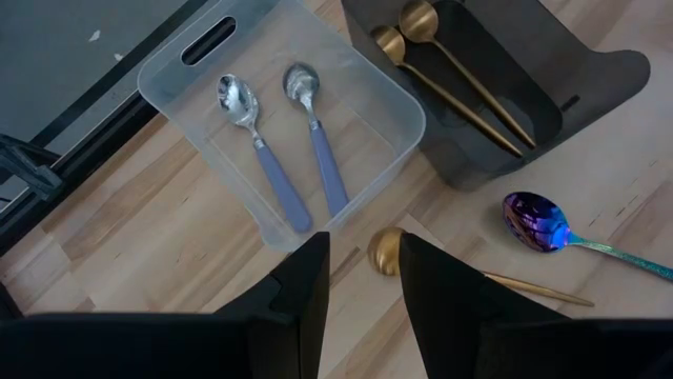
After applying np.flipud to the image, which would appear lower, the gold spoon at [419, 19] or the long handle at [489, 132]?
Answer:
the gold spoon
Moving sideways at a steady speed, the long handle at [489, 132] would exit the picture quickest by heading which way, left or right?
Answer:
right
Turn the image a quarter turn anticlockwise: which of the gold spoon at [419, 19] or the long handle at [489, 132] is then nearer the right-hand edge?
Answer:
the long handle
